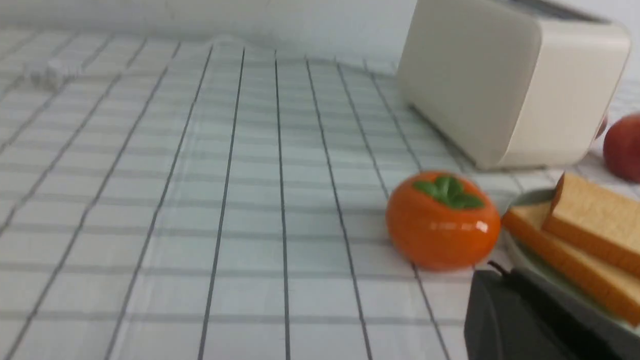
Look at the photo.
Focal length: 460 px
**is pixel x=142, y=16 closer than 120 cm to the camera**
Yes.

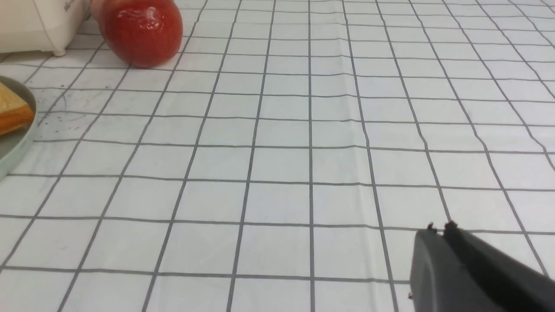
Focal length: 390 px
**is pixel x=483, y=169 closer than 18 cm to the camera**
No.

